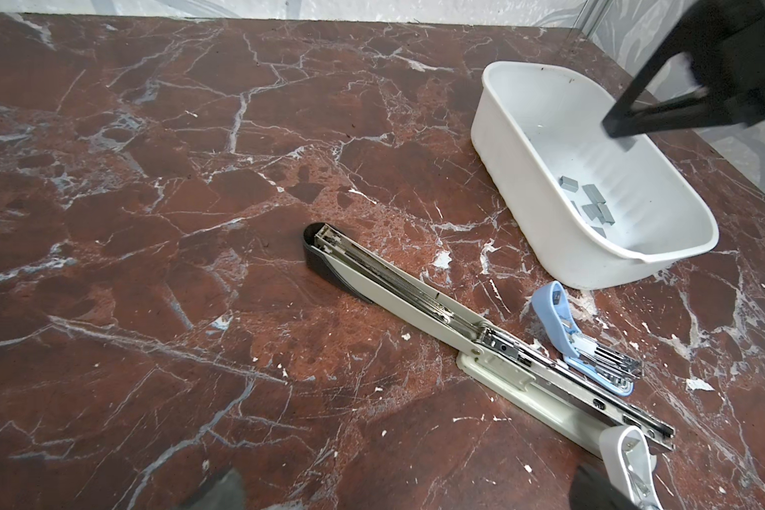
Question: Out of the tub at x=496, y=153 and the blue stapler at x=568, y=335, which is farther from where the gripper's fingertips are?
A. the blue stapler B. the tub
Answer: B

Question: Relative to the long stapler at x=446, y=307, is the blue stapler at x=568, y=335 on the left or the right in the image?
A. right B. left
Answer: A

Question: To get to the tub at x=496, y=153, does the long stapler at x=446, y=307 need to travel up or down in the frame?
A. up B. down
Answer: A

